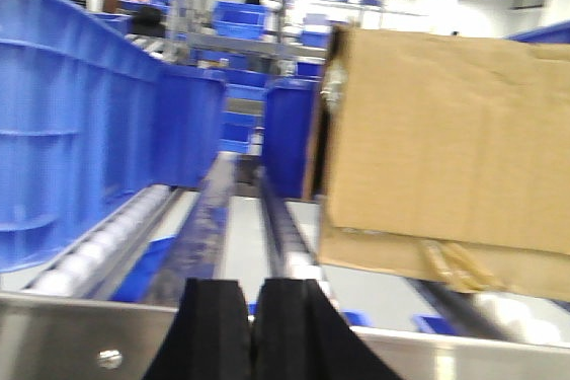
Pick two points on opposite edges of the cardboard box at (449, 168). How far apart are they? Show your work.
True span ~ 19.7 cm
Edges: (440, 281), (461, 38)
Span in the image = sqrt((461 - 440)**2 + (281 - 38)**2) = 244 px
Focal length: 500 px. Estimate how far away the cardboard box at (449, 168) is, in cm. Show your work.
Depth = focal length * true span / span in the image = 500 * 19.7 / 244 = 40.4 cm
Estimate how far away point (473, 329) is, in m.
0.41
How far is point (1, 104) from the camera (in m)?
0.30
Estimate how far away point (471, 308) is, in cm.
41.4
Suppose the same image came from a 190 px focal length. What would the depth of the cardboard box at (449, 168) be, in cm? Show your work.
Depth = focal length * true span / span in the image = 190 * 19.7 / 244 = 15.3 cm
